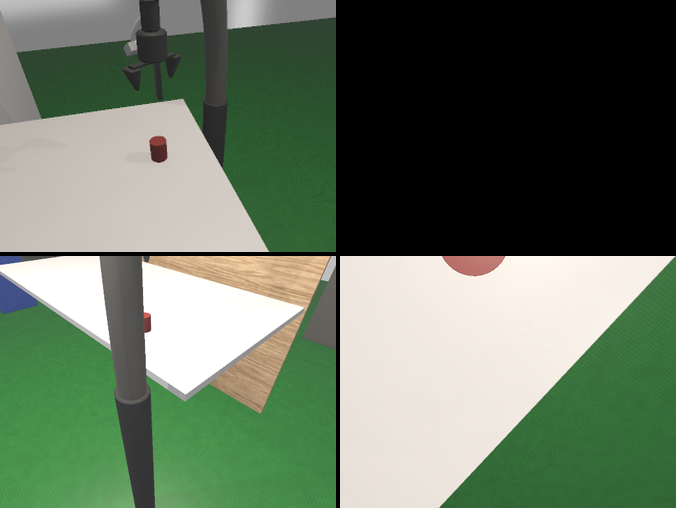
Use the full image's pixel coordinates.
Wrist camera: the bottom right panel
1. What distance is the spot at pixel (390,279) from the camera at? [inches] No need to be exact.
11 inches from the camera.
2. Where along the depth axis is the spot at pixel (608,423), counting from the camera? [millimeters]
1421 millimeters, roughly.
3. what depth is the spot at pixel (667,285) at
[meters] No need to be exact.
Depth: 1.08 meters.
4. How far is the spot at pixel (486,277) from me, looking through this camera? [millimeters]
About 285 millimeters from the camera.
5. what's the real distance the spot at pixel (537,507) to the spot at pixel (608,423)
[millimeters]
Best guess: 632 millimeters.
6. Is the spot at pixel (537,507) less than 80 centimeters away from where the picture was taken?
No.
